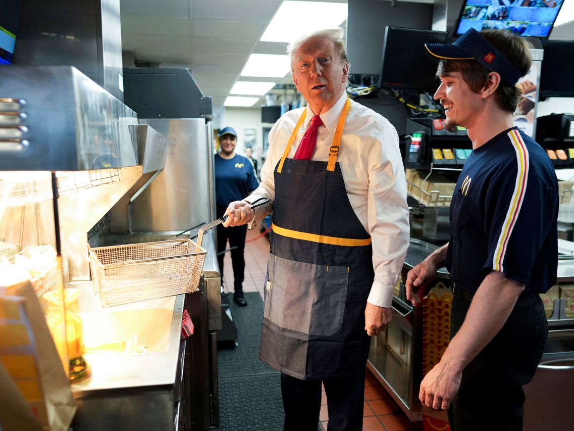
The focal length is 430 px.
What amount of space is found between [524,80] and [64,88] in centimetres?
302

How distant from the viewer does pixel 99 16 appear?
4.80 feet

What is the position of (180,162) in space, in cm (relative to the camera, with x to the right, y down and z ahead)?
(-75, -37, 301)

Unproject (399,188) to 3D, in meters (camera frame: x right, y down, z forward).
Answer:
(0.41, -0.10, 1.55)

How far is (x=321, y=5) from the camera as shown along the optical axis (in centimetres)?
403

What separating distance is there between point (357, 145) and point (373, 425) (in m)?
1.73

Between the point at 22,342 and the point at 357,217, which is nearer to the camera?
the point at 22,342

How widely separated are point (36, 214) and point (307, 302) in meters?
1.08

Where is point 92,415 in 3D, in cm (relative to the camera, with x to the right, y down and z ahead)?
(-46, 48, 102)

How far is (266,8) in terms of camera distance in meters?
4.10

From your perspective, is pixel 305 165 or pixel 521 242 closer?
pixel 521 242

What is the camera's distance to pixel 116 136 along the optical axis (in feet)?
3.38

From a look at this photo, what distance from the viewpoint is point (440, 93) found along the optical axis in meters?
1.49

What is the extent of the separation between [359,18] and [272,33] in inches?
76.5

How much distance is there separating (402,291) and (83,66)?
1962 mm

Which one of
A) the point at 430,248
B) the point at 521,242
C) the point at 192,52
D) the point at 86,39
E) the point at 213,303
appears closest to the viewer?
the point at 521,242

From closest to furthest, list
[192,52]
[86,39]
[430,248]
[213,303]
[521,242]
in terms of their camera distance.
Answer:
[521,242] → [86,39] → [213,303] → [430,248] → [192,52]

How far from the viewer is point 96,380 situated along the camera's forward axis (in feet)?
3.44

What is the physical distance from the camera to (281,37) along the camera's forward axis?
5114mm

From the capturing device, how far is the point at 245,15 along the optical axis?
14.0ft

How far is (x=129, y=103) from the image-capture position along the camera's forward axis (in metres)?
3.09

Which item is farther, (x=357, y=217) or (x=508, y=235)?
(x=357, y=217)

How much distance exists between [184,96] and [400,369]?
2383mm
